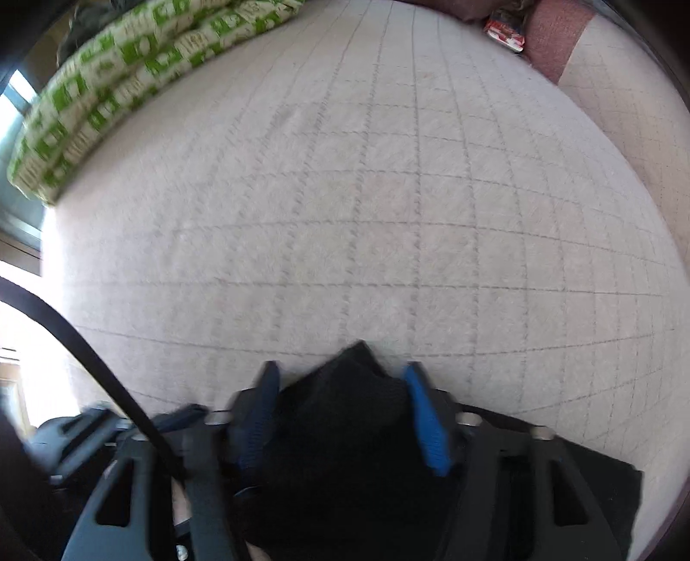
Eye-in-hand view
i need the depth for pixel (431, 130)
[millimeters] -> Around 151 mm.
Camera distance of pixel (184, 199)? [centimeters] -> 14.7 cm from the camera.
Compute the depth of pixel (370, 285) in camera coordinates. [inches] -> 5.1 in.
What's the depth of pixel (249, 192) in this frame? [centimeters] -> Pixel (249, 192) sits about 14.5 cm away.
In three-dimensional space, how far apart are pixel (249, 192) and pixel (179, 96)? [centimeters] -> Close to 19.8 cm.
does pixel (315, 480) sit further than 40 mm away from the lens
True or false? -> True
